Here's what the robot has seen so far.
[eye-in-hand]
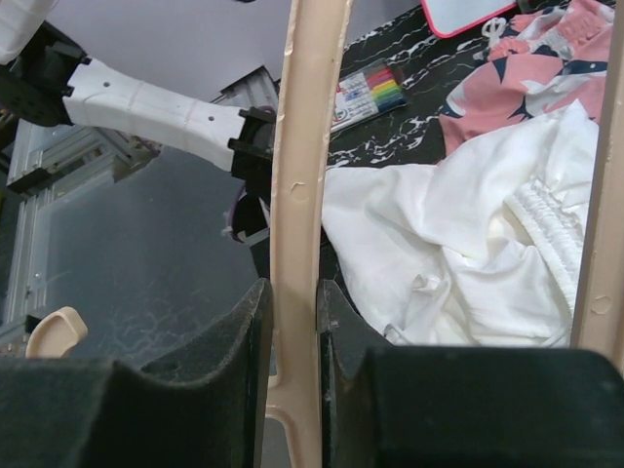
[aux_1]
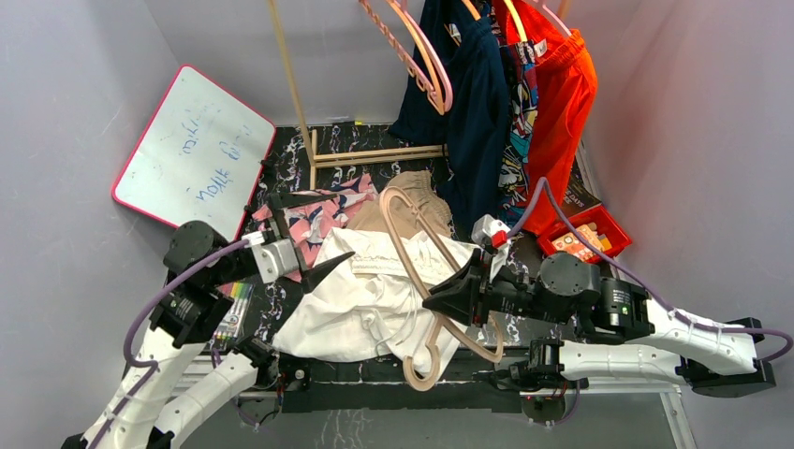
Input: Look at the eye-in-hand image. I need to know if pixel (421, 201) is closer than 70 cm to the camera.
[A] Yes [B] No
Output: A
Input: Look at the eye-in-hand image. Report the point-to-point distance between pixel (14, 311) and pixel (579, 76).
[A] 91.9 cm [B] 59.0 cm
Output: A
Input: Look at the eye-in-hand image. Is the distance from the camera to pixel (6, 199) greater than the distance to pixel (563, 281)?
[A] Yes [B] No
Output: A
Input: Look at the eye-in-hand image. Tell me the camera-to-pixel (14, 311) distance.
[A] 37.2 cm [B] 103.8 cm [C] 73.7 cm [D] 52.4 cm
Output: C
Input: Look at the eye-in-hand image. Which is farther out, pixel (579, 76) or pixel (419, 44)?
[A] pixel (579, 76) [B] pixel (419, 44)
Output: B
